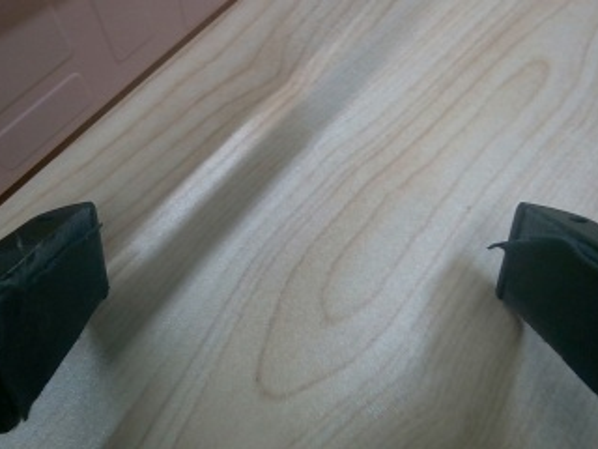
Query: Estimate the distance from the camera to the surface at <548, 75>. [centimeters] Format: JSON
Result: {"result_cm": 12.7}
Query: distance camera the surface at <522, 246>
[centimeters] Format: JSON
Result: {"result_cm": 8.1}
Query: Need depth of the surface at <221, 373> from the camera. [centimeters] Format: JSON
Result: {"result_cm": 8.8}
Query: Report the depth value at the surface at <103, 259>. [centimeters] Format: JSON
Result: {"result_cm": 8.7}
